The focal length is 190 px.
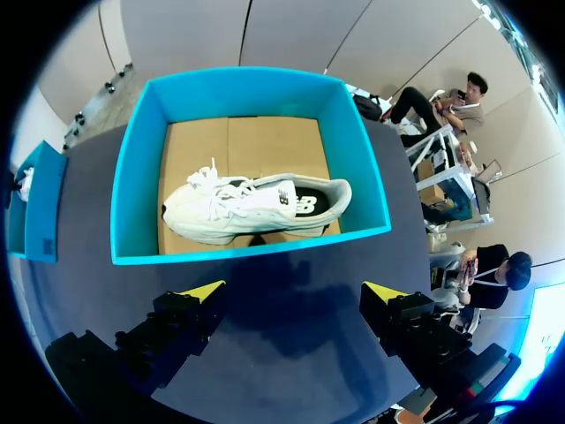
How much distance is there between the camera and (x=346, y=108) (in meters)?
0.29

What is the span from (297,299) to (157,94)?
0.47 m

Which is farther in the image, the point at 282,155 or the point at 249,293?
the point at 282,155

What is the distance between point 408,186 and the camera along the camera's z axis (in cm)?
47.1

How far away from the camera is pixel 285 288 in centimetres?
32.2

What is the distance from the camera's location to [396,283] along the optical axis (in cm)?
39.3

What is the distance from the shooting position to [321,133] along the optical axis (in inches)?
15.70

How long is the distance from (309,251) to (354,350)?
26.4cm

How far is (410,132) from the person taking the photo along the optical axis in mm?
1603

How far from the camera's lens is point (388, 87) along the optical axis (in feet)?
4.68

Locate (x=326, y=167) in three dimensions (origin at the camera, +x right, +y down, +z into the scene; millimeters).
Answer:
(69, -109, 392)

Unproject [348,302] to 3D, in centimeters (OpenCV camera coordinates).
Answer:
(11.2, 17.8, 34.9)

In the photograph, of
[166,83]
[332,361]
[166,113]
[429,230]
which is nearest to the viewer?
[166,83]

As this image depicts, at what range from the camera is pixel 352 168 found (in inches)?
12.31

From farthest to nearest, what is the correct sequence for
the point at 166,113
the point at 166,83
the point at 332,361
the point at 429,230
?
the point at 429,230
the point at 332,361
the point at 166,113
the point at 166,83

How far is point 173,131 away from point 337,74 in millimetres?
1757

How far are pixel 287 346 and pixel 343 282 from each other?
6.86 inches

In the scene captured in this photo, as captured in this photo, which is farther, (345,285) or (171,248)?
(345,285)

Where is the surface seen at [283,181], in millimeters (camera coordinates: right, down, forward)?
(-15, -49, 254)

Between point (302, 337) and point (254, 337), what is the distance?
0.09 metres

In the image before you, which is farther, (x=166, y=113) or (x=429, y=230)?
(x=429, y=230)

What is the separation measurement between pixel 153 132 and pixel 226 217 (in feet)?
0.75

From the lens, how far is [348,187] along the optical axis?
0.812ft
